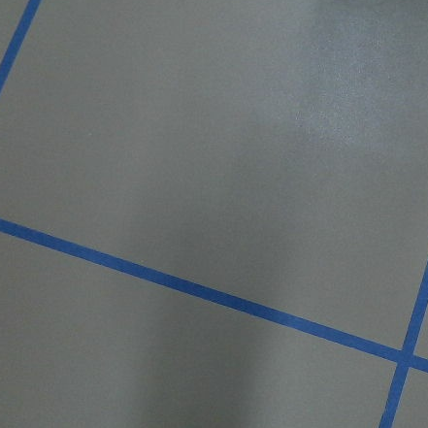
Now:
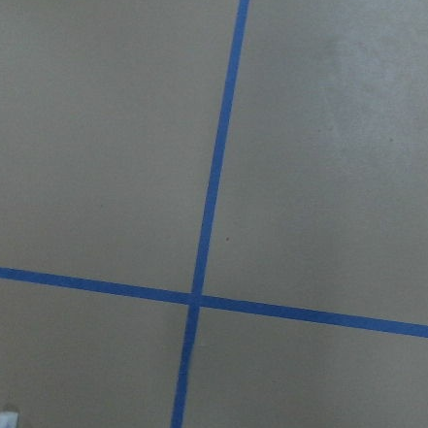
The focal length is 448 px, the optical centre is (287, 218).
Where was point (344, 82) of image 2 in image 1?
[157, 14]
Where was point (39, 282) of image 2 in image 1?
out of view
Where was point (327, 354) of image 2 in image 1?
[70, 287]
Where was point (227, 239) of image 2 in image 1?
out of view
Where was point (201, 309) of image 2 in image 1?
out of view
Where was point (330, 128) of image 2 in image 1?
[131, 58]
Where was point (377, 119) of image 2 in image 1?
[181, 60]
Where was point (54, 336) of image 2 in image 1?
out of view
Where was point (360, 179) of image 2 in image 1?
[148, 117]
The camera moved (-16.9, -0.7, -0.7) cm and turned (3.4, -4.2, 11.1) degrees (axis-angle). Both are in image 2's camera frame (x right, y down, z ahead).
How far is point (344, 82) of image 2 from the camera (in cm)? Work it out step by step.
In image 1: (157, 14)
Lens distortion: small
Without the rotation = (157, 14) rotated by (-3.4, 4.2, -11.1) degrees = (162, 73)
Shift in x = 162 - 344 = -182 px
Pixels from centre = 162 - 287 = -125 px
Depth = (focal length * move right - pixels from centre * move ahead) / shift = (448 * (-16.9) - (-125) * (-0.7)) / (-182) = (-7571.2 - 87.5) / (-182) = -7658.7 / (-182) = 42.1 cm
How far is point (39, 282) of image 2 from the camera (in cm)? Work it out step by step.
In image 1: out of view, so can't triangulate
Depth by eye: about 41.0 cm
